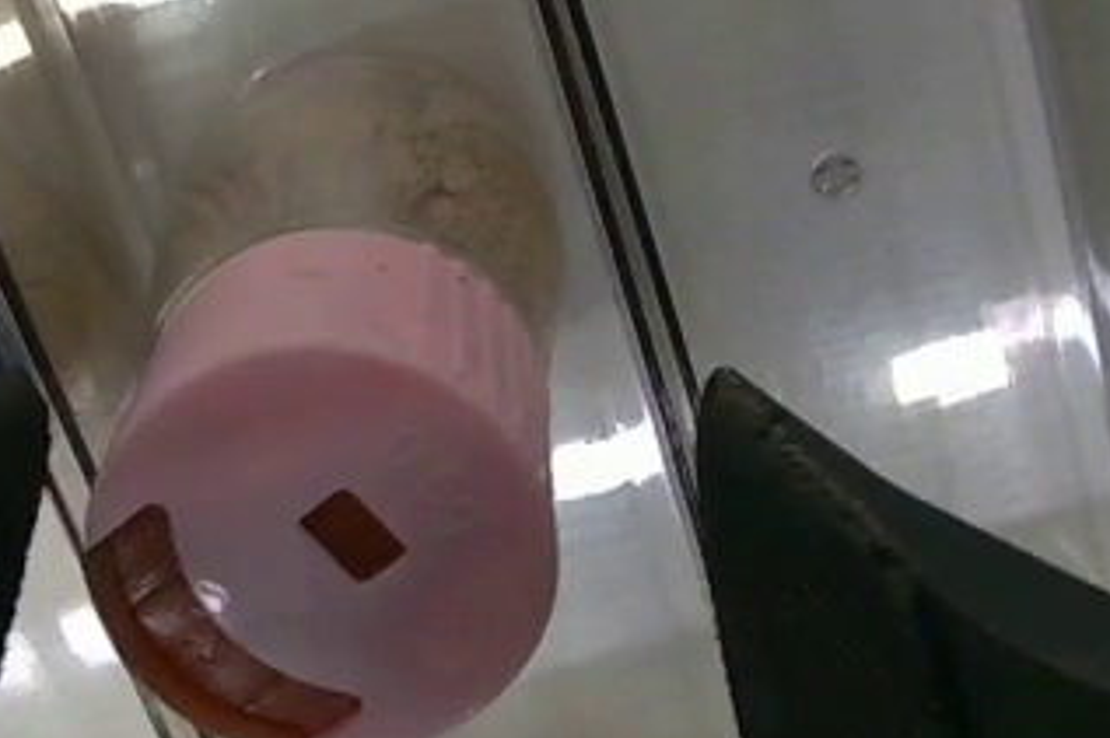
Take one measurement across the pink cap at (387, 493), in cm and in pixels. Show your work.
True span ≈ 4.3 cm
Endpoints: (96, 493), (547, 493)
Apparent span = 547 - 96 = 451 px
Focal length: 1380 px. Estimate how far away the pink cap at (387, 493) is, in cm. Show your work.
Distance = focal length × true span / apparent span = 1380 × 4.3 / 451 = 13.2 cm
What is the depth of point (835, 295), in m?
0.242
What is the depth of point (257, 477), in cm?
13.0
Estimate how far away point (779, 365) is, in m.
0.246
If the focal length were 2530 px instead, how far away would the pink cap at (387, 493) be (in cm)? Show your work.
Distance = focal length × true span / apparent span = 2530 × 4.3 / 451 = 24.1 cm
